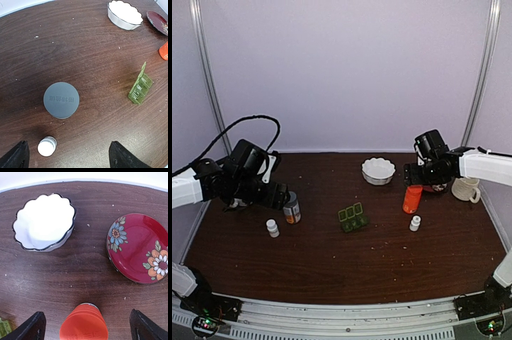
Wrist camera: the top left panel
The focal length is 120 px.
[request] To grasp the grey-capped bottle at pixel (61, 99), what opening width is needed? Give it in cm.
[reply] 5.2 cm
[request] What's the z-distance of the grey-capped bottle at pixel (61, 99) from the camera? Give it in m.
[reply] 0.165 m
